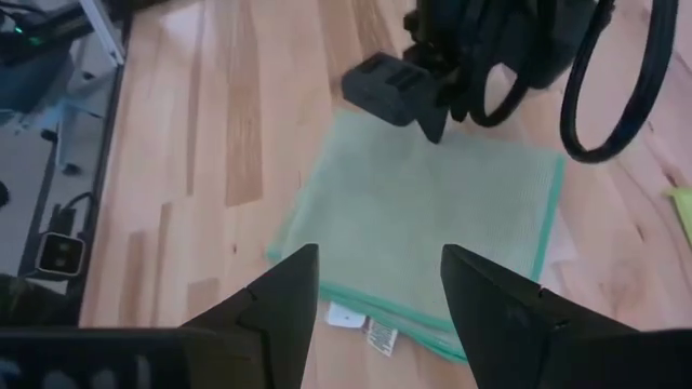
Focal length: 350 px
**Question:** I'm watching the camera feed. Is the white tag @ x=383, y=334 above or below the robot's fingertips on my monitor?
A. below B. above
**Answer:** A.

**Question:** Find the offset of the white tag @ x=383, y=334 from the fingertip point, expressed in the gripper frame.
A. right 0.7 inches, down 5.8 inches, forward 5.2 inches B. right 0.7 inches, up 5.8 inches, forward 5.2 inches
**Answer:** A.

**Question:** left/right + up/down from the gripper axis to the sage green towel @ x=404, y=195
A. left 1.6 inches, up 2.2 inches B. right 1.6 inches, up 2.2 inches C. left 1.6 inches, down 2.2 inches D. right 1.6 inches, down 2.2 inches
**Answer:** D.

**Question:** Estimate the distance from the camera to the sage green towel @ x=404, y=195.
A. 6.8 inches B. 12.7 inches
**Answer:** B.

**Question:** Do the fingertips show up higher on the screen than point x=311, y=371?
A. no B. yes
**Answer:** B.

